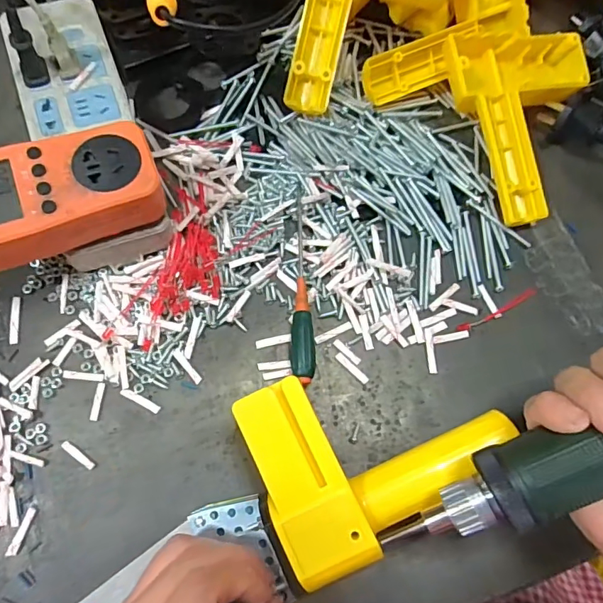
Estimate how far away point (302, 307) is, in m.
0.331
